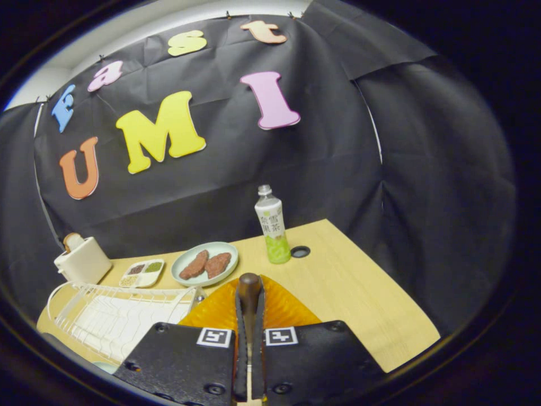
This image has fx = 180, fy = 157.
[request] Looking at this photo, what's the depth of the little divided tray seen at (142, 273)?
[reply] roughly 42 cm
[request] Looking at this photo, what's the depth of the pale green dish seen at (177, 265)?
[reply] roughly 46 cm
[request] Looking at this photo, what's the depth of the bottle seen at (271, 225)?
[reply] roughly 40 cm
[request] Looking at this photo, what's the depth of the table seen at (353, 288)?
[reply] roughly 30 cm
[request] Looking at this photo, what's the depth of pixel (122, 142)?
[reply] roughly 52 cm
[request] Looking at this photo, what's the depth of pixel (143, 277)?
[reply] roughly 40 cm
